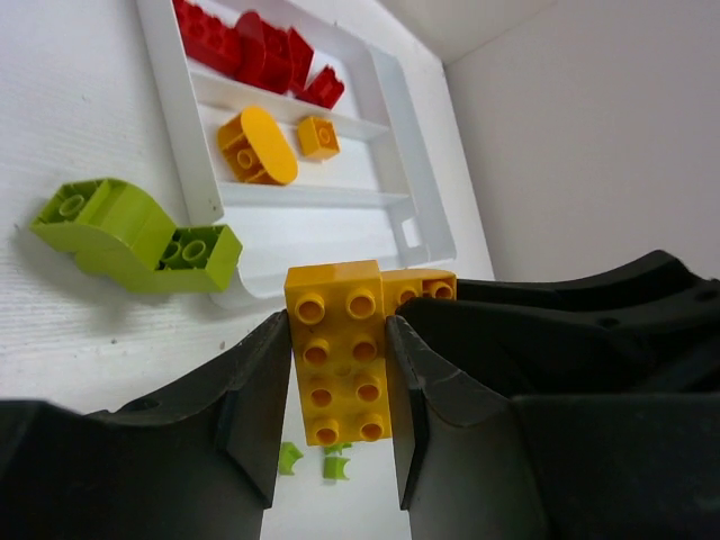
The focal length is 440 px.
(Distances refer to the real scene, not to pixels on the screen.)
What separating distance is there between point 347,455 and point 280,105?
29.6 cm

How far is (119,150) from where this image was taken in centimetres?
27.1

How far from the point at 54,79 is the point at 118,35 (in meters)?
0.063

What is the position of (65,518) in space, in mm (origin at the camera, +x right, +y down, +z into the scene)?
(-27, 22, 39)

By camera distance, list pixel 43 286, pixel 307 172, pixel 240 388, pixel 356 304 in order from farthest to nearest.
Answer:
pixel 307 172, pixel 43 286, pixel 356 304, pixel 240 388

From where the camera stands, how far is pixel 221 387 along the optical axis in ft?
0.278

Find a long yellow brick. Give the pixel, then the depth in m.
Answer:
(341,371), 0.150 m

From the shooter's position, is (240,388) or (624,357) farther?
(624,357)

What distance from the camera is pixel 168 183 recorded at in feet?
0.958

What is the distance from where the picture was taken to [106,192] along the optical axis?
0.215 metres

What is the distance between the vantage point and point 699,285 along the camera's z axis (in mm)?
170

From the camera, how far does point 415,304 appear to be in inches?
7.38

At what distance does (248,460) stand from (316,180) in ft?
1.169

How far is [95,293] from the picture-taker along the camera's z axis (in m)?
0.239

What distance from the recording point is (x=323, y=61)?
1.576 feet

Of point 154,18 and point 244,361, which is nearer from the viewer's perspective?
point 244,361

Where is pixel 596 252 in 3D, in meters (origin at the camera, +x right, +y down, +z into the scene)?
(0.378, -0.038, 0.704)

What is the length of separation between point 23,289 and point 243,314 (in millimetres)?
132
